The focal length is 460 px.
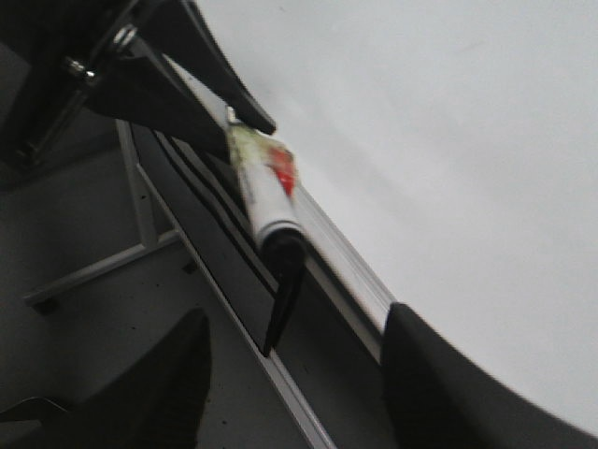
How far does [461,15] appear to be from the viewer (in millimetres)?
249

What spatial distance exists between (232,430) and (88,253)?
0.586 meters

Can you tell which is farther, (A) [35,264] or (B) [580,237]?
(A) [35,264]

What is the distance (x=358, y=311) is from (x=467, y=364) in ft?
0.655

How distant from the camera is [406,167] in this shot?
264 millimetres

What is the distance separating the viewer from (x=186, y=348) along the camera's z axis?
8.8 centimetres

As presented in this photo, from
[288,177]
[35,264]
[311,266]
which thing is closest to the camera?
[288,177]

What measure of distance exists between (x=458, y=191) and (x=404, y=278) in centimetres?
5.7

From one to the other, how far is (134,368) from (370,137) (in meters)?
0.219

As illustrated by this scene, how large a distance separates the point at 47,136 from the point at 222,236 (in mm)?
373

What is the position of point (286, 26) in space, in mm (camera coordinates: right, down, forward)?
(-11, -127, 311)

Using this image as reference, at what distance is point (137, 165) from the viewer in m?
0.855

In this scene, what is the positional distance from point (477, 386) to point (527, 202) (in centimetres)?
17.8

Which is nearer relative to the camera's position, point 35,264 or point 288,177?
point 288,177

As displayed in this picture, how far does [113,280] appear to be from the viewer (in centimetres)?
118.0

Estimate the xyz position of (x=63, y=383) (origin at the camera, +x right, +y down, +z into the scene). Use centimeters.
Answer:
(-53.1, 37.5, 102.3)

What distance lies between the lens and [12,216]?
4.071ft

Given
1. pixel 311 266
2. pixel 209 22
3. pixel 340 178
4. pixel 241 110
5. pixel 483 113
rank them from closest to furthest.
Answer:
1. pixel 241 110
2. pixel 483 113
3. pixel 340 178
4. pixel 311 266
5. pixel 209 22

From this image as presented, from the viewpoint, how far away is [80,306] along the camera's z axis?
1132mm

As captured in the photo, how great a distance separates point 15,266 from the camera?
116.9 cm

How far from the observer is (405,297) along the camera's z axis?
0.262 meters

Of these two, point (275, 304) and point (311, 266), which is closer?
point (311, 266)

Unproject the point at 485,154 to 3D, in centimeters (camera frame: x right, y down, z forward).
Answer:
(9.6, -3.1, 24.1)
